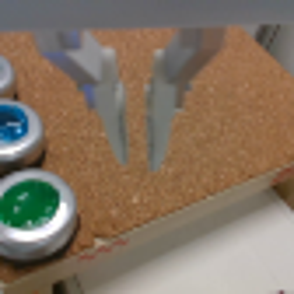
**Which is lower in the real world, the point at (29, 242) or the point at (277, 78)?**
point at (277, 78)

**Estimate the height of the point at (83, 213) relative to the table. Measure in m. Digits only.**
0.000

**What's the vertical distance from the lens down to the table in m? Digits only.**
0.285

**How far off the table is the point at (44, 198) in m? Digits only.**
0.039

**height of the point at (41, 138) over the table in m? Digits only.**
0.037

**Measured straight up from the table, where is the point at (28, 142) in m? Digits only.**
0.041

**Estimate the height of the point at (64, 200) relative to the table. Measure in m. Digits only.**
0.036

